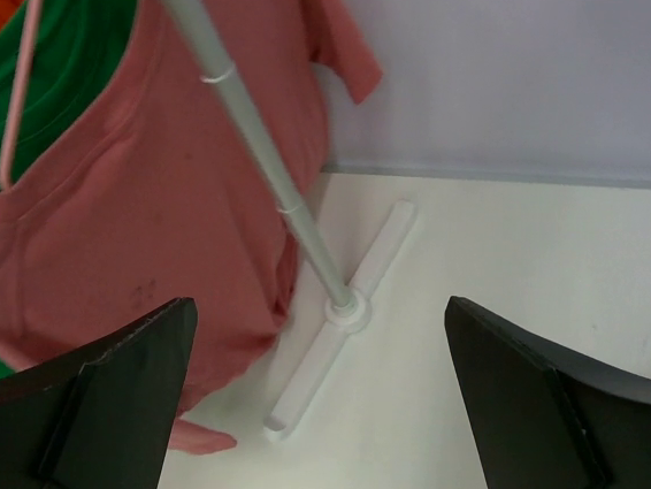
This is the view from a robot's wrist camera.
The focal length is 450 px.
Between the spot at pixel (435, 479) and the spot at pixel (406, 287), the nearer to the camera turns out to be the spot at pixel (435, 479).
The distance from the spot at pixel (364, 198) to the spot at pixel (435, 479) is 0.400 meters.
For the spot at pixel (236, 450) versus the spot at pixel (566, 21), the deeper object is the spot at pixel (236, 450).
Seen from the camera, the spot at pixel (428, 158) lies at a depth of 0.699 meters.
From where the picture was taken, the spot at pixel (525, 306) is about 0.562 meters away.
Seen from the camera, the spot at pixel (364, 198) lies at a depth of 0.708 meters.
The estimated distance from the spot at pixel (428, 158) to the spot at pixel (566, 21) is 0.268 meters.
